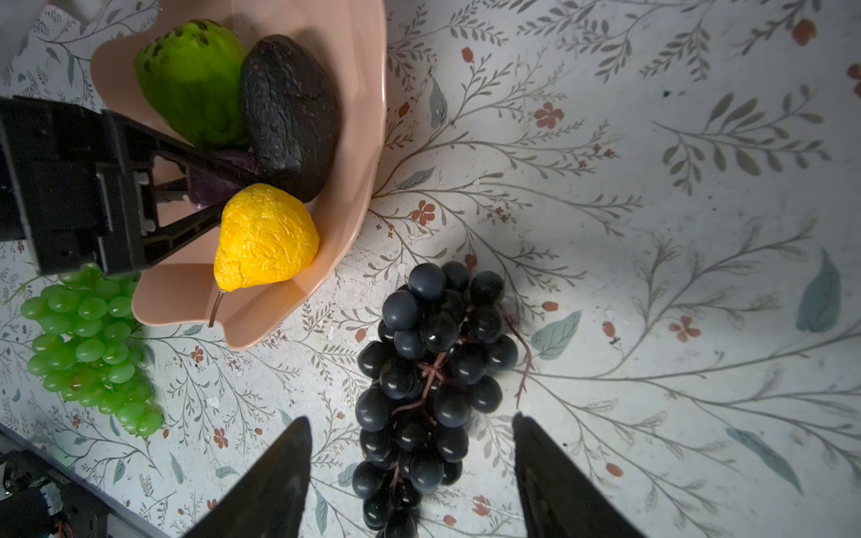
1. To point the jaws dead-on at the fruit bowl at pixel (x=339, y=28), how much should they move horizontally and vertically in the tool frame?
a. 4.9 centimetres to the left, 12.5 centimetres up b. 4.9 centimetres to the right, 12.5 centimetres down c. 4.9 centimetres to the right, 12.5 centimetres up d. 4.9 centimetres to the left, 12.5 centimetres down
a
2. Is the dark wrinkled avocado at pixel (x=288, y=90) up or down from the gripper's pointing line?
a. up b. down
a
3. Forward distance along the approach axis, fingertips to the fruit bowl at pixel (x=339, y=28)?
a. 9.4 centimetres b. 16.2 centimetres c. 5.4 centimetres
b
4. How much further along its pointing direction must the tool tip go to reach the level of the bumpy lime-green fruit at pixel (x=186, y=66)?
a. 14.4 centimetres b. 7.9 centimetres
a
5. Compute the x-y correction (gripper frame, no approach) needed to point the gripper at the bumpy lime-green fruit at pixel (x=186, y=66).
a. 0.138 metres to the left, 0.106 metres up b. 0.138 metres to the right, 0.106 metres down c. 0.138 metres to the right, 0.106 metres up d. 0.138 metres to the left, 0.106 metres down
a
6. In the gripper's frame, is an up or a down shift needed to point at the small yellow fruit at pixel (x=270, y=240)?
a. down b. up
b
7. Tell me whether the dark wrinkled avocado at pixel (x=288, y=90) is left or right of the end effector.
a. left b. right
a
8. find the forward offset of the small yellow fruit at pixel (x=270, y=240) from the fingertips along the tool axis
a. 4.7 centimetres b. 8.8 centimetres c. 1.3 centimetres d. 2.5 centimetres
b
